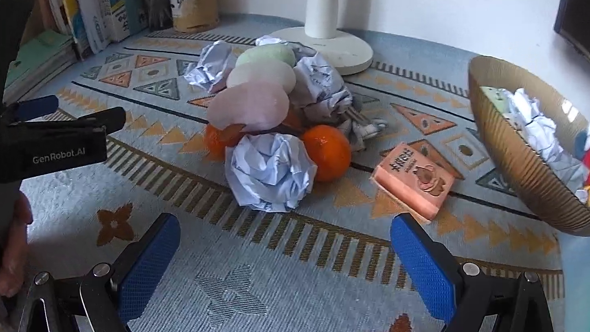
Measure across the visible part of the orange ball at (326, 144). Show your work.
True size ≈ 4.1 cm
Edges: (320, 125), (338, 178)
Size in the image = √((338 - 320)² + (178 - 125)²) = 56 px
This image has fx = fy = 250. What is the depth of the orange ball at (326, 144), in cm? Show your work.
Distance from the camera = focal length · true size / size in the image = 250 · 4.1 / 56 = 18.3 cm
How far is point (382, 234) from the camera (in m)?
0.152
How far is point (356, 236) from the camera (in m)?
0.153
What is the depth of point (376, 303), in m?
0.117
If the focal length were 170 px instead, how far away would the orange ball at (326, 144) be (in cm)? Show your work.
Distance from the camera = focal length · true size / size in the image = 170 · 4.1 / 56 = 12.4 cm
